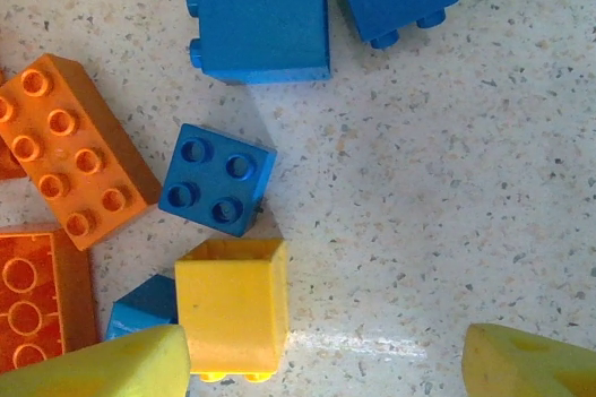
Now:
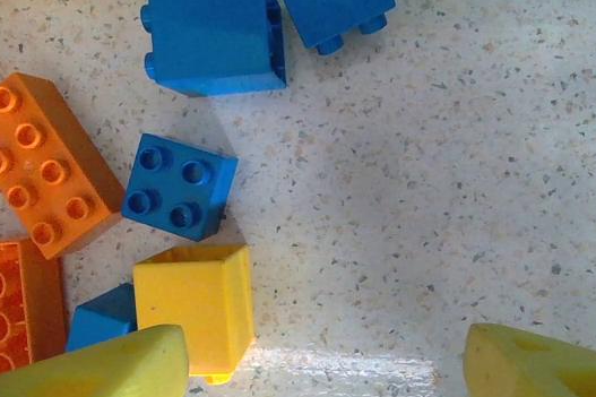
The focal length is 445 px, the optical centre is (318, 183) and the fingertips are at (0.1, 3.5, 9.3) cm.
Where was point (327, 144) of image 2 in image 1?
[370, 139]
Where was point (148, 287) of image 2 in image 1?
[191, 285]
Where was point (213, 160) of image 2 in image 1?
[257, 154]
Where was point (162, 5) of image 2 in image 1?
out of view
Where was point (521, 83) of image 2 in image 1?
[573, 83]
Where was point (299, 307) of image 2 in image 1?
[335, 303]
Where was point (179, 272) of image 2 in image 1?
[223, 269]
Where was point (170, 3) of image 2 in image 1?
out of view
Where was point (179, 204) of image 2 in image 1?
[221, 199]
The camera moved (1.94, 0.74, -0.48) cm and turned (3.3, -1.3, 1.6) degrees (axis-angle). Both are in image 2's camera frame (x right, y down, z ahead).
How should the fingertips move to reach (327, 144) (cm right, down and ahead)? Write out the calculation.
In image 1: (370, 139)
Lens distortion: small
Without the rotation = (370, 139) rotated by (-3.3, 1.3, -1.6) degrees = (379, 163)
Shift in x = 379 − 327 = 52 px
Pixels from centre = 379 − 318 = 61 px
Depth = (focal length × move right − pixels from centre × move ahead) / shift = (445 × 1.94 − 61 × (-0.48)) / 52 = (863.3 − (-29.28)) / 52 = 892.58 / 52 = 17.2 cm
Right of the camera = (x − centre x) × depth / focal length = (327 − 318) × 17.2 / 445 = 0.3 cm
Down from the camera = (y − centre y) × depth / focal length = (144 − 183) × 17.2 / 445 = -1.5 cm
Offset = (right, down, depth) − fingertips = (0.3, -1.5, 17.2) − (0.1, 3.5, 9.3) = (0.2, -5.0, 7.9) cm
If I closed now, would that point be between the fingertips? no
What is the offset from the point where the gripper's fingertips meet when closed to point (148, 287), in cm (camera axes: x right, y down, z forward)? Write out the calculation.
In image 1: (191, 285)
Lens distortion: small
Without the rotation = (191, 285) rotated by (-3.3, 1.3, -1.6) degrees = (203, 315)
Shift in x = 203 − 148 = 55 px
Pixels from centre = 203 − 318 = -115 px
Depth = (focal length × move right − pixels from centre × move ahead) / shift = (445 × 1.94 − (-115) × (-0.48)) / 55 = (863.3 − 55.2) / 55 = 808.1 / 55 = 14.7 cm
Right of the camera = (x − centre x) × depth / focal length = (148 − 318) × 14.7 / 445 = -5.6 cm
Down from the camera = (y − centre y) × depth / focal length = (287 − 183) × 14.7 / 445 = 3.4 cm
Offset = (right, down, depth) − fingertips = (-5.6, 3.4, 14.7) − (0.1, 3.5, 9.3) = (-5.7, -0.1, 5.4) cm
If I closed now, would that point be between the fingertips? no
